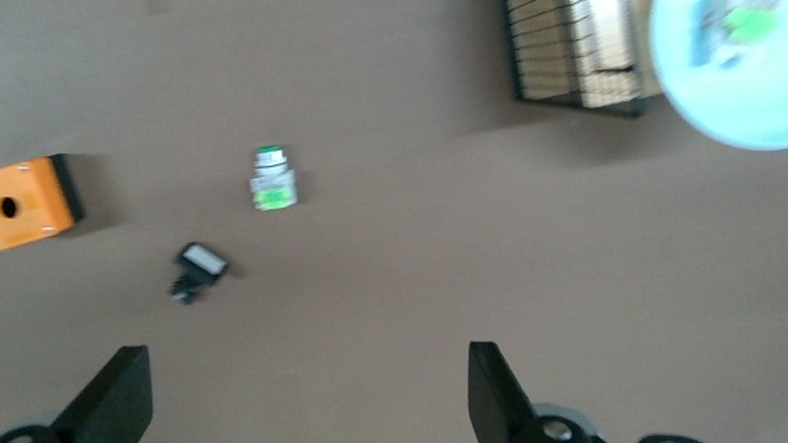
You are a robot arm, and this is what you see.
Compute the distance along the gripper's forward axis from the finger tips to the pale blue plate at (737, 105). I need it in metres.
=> around 0.243 m
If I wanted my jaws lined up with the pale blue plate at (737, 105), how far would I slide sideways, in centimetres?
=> right: 30.1 cm
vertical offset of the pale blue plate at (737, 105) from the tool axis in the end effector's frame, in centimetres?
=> up: 7.6 cm
